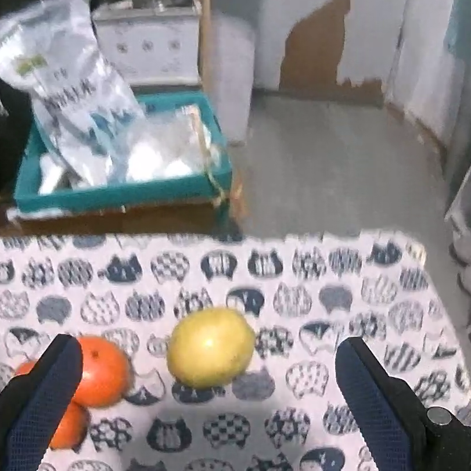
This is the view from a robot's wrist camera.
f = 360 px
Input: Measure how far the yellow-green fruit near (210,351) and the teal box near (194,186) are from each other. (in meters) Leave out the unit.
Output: 0.315
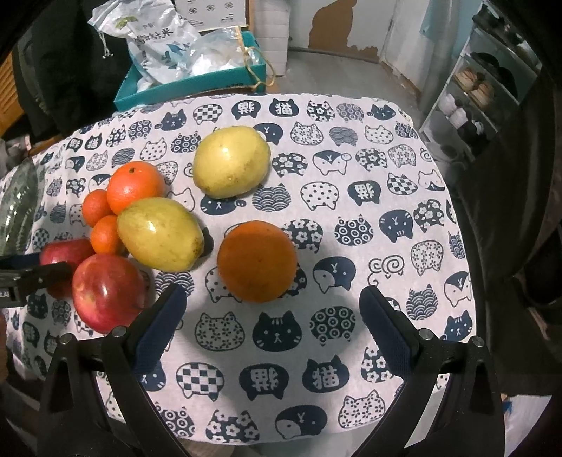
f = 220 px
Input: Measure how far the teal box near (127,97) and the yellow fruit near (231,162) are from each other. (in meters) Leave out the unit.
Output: 0.383
